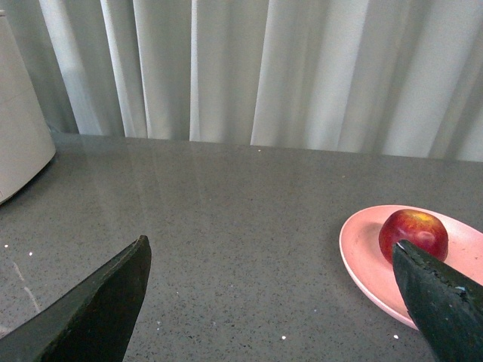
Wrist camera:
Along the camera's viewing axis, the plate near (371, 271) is 398 millimetres out.
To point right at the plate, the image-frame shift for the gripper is down.
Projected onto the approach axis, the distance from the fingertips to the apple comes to 224 millimetres.
